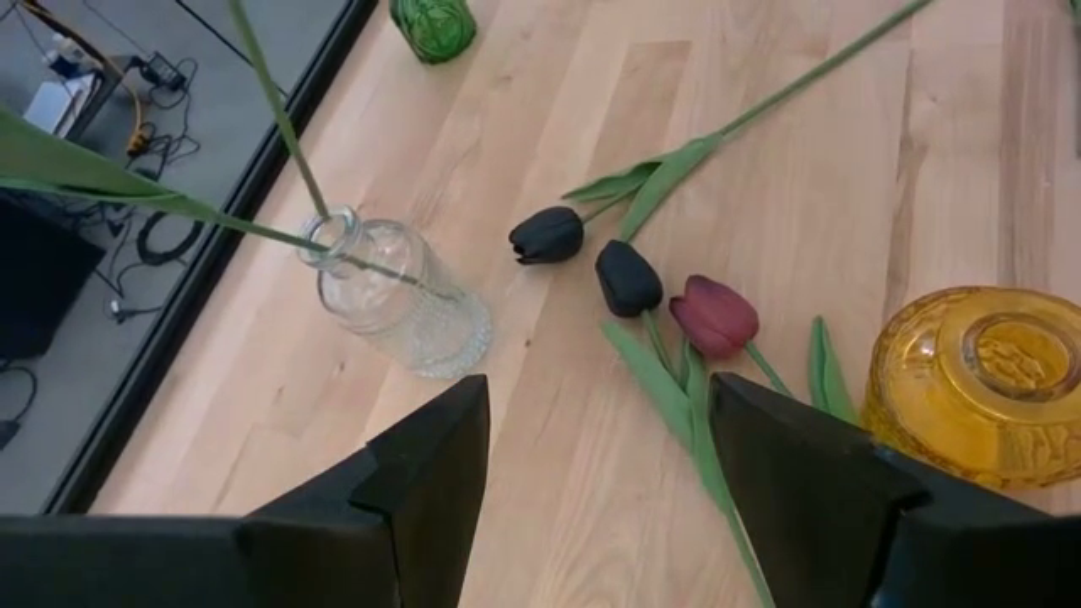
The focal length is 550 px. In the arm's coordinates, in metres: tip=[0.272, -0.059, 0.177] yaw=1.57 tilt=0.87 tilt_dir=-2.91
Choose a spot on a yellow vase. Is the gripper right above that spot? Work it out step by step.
Yellow vase: pixel (978, 380)
Spot straight below the gripper: (670, 522)
Offset right in the image ≈ 0.115 m
Offset up in the image ≈ 0.030 m
Image right, in the arm's axes = (cos(yaw), sin(yaw)) = (cos(1.57), sin(1.57)) = (0.001, 1.000)
Image up, in the arm's axes = (-sin(yaw), cos(yaw)) = (-1.000, 0.001)
Move = offset right × image right + offset up × image up = 0.115 × (0.001, 1.000) + 0.030 × (-1.000, 0.001) = (-0.030, 0.115) m
New position = tip + move = (0.272, -0.059) + (-0.030, 0.115) = (0.242, 0.056) m
Distance to move = √((-0.030)² + 0.115²) = 0.119 m
Lined up (within 0.02 m)? 0.119 ≥ 0.02, so no
